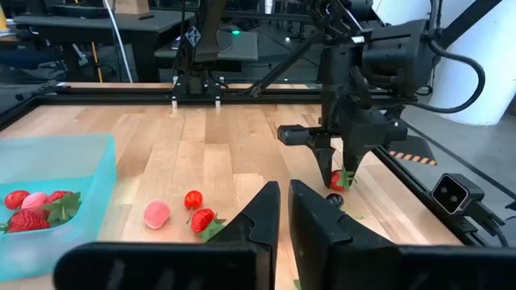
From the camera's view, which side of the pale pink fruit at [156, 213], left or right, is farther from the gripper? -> left
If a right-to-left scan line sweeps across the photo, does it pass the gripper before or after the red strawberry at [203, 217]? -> before
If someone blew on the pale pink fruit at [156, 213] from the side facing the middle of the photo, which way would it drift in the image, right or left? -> left
